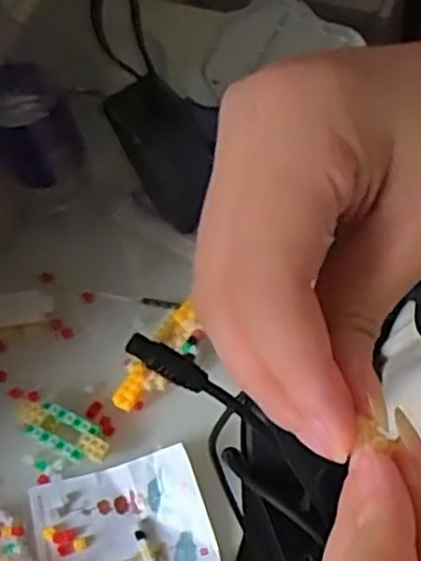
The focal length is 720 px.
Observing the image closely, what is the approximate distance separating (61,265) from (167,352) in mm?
380

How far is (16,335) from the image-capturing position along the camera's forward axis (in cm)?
60.6

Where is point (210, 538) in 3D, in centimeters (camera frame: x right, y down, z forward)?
(-0.1, 18.4, 50.3)

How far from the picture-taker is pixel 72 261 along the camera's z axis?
0.644 meters

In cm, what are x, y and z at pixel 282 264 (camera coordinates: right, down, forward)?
(1.6, -0.3, 16.2)

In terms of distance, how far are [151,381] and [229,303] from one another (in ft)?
1.302

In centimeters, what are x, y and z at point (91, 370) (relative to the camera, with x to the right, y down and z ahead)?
(-9.3, 7.4, 58.9)

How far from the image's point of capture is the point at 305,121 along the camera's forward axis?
0.164 meters

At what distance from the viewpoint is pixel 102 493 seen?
0.534 m

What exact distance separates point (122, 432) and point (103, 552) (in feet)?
0.301

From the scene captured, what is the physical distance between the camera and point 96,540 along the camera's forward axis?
20.37 inches

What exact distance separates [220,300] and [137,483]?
0.387 m

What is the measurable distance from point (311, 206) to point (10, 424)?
1.537ft

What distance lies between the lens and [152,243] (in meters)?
0.642

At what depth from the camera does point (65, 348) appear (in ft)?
1.971

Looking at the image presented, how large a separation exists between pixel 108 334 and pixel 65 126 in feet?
0.527

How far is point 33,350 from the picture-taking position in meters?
0.601

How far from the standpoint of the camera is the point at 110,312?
2.028 feet
